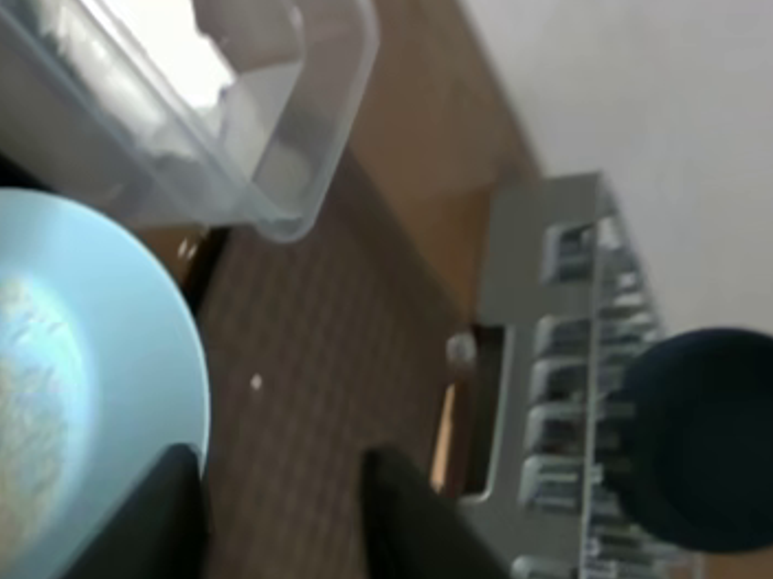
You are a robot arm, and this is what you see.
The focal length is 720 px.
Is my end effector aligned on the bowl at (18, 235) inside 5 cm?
no
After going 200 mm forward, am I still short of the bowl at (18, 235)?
no
